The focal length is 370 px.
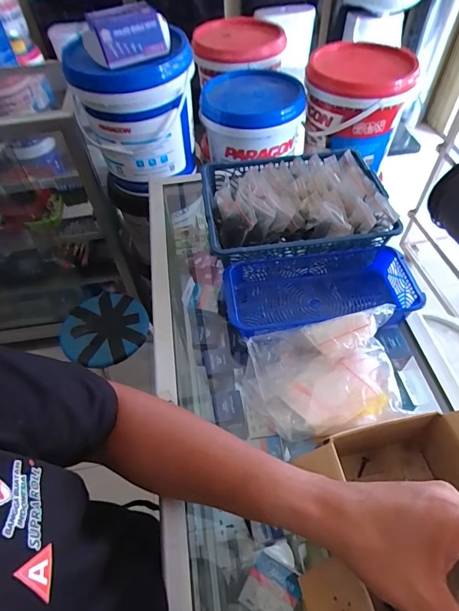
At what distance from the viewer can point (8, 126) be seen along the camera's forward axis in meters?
1.115

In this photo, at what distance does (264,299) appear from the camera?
0.621 meters

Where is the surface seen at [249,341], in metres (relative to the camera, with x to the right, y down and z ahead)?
(0.026, 0.047, 0.479)

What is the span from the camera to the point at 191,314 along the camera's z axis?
2.403 ft

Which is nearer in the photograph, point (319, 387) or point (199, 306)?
point (319, 387)

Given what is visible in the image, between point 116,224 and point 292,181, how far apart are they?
3.295 feet

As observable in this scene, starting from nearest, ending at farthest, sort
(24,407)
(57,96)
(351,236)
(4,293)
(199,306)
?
1. (24,407)
2. (351,236)
3. (199,306)
4. (4,293)
5. (57,96)

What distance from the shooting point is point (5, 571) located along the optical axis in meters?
0.200

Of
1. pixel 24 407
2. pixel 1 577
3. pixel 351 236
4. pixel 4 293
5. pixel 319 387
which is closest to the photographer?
pixel 1 577

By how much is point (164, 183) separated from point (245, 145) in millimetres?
403

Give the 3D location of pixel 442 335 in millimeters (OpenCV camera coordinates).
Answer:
(533, 75, 923)

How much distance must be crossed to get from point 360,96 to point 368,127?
0.326 ft

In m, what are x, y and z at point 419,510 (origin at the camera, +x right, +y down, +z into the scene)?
(0.126, 0.136, 0.245)

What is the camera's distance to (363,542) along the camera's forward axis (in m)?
0.249

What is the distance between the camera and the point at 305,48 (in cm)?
234.7

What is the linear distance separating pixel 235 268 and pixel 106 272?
118.0cm

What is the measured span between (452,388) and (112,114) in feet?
2.908

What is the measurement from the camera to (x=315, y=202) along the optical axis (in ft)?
2.001

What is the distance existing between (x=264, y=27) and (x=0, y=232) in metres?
1.209

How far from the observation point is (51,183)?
3.987 ft

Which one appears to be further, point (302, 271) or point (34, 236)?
point (34, 236)

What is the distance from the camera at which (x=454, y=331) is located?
936 mm

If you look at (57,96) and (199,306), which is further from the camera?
(57,96)
